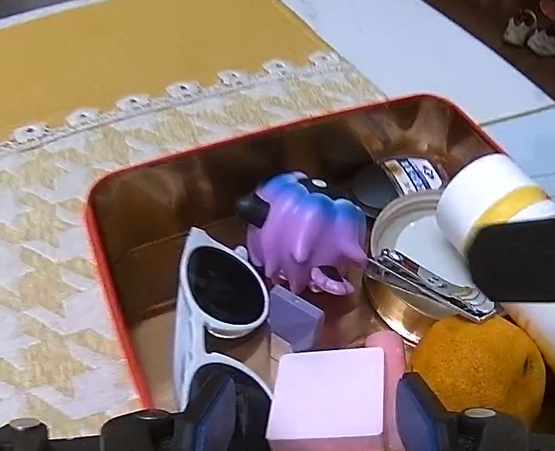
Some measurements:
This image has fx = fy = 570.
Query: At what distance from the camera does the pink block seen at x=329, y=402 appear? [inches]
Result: About 7.8 inches from the camera.
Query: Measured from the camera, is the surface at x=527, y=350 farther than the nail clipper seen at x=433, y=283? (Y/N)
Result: N
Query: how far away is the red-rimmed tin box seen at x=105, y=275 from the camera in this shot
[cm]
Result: Estimated at 19.7 centimetres.
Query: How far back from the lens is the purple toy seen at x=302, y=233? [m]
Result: I'd say 0.225 metres.
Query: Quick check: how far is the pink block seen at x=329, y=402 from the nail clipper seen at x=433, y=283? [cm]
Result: Around 6.1 centimetres, point to point.
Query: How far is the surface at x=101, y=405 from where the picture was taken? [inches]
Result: Looks like 9.1 inches.
